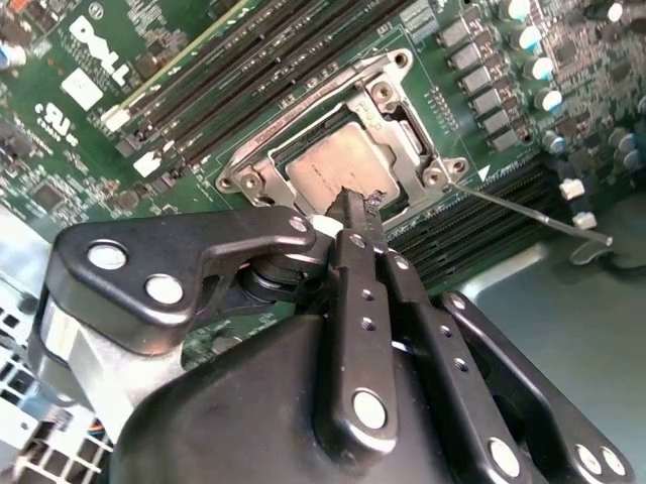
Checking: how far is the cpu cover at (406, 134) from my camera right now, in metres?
0.171

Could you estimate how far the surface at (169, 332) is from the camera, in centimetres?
6.7

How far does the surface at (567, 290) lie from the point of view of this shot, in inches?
7.3

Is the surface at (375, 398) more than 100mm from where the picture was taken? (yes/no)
No.

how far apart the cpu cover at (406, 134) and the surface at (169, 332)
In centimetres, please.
13.6

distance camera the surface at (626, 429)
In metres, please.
0.135

